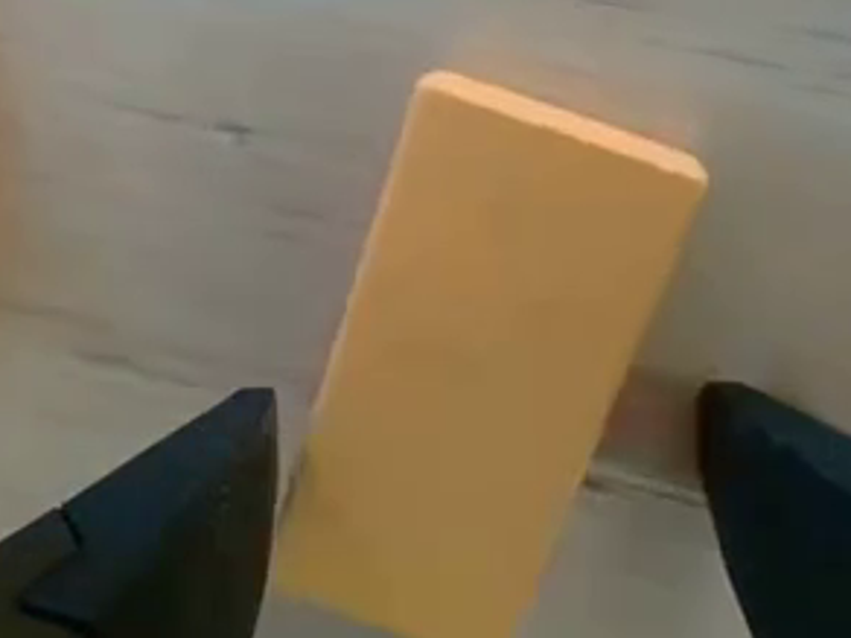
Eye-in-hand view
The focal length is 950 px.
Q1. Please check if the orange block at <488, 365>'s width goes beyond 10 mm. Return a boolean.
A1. True

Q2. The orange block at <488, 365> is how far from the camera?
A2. 97 mm.

